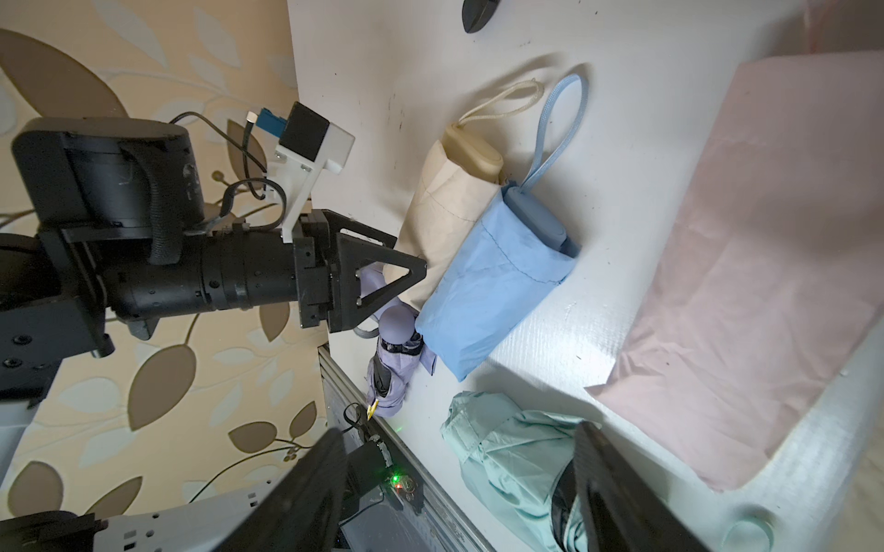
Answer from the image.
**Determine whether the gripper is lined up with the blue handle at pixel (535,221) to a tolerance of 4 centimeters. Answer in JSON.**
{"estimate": false}

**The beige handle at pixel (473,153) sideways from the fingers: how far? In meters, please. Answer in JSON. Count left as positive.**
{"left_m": -0.016}

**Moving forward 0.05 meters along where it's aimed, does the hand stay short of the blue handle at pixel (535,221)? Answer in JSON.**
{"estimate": true}

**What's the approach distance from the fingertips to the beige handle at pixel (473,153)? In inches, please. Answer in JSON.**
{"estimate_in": 6.9}

